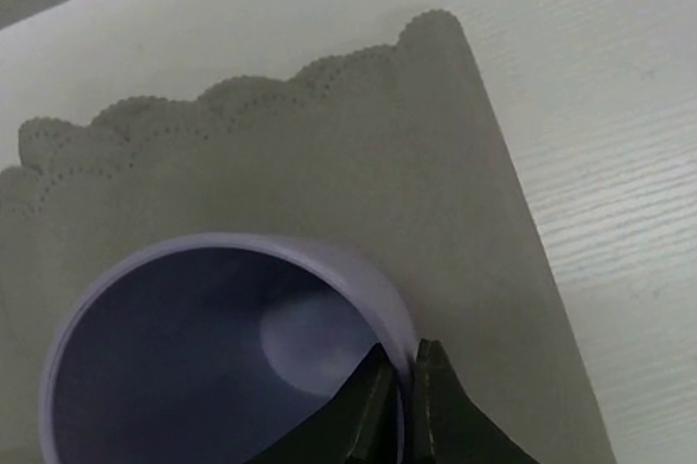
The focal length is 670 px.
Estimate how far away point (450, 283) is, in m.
0.249
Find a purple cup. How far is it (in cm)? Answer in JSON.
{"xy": [211, 342], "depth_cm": 17.9}
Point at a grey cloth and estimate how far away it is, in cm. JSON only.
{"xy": [374, 155], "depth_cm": 25.3}
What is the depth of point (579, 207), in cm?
25.5
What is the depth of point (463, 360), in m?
0.248
